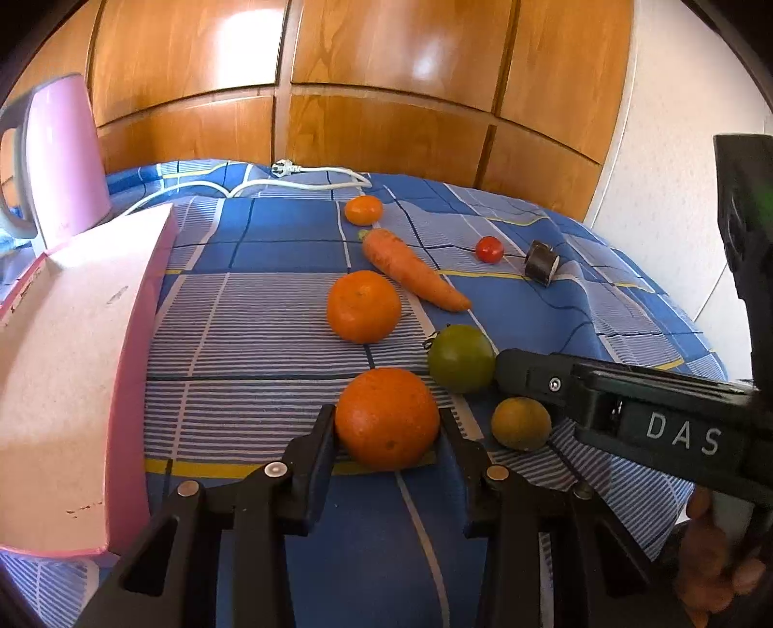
Ignore everything else; how wide is the carrot seen at x=385, y=249, in m?

around 0.024 metres

Find the depth of the carrot seen at x=385, y=249. I need it in m.

around 0.218 metres

